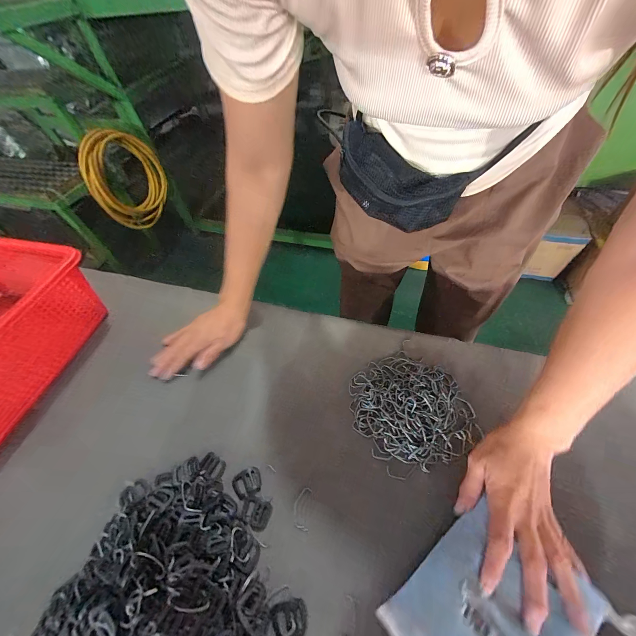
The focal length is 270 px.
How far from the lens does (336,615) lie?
0.833 feet

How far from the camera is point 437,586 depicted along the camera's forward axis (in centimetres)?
24.4

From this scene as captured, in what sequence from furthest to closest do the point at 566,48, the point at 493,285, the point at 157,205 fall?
the point at 157,205, the point at 493,285, the point at 566,48

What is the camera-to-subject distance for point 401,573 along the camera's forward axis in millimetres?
266

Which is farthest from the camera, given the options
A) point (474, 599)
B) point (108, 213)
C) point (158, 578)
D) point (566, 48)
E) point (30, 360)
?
point (108, 213)

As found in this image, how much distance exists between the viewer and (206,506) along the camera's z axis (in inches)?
11.98

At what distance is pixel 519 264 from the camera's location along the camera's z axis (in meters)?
0.50

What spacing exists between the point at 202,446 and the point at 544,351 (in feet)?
4.55

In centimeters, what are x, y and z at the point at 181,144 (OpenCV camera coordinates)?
(-71.0, -90.0, 140.0)

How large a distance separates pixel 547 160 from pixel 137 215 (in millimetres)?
1646

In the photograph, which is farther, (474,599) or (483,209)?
(483,209)

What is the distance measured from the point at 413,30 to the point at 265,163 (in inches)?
8.20

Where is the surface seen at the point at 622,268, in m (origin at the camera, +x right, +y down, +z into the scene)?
(0.266, -0.043, 0.235)

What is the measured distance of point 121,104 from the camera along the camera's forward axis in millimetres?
1160

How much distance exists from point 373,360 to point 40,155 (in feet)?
7.87

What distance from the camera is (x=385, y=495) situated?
309 millimetres

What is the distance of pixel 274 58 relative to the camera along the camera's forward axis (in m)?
0.23

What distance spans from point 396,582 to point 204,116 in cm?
193.5

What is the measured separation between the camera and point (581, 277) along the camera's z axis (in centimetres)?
111.4

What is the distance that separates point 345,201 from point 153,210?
132.2 centimetres

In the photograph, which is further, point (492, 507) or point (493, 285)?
point (493, 285)

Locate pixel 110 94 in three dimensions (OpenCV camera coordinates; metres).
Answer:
(-0.863, -0.930, 1.122)

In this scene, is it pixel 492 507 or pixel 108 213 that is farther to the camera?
pixel 108 213
